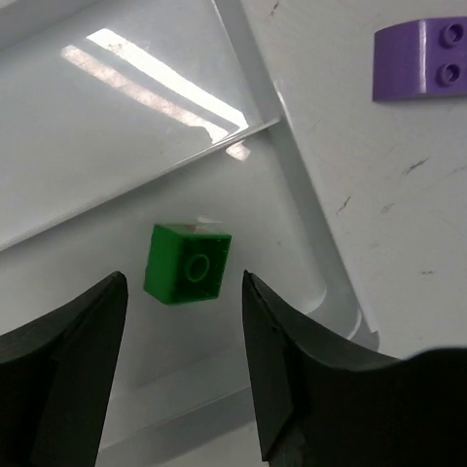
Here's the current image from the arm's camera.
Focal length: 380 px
Which direction should the purple brick at (441, 60) be nudged, left or right, to bring it sideways toward the small green brick at (188, 264) in the picture? -> left
With a gradient filter shading the lower part of the frame, which of the purple brick at (441, 60) or the small green brick at (188, 264) receives heavier shading? -> the small green brick
If you rotated the image a half turn, which side of the small green brick at (188, 264) would the purple brick at (441, 60) be on, right or left? -> left
Printing this photo line by line beginning at the top, would the small green brick at (188, 264) start printing later than the purple brick at (441, 60)? -> yes
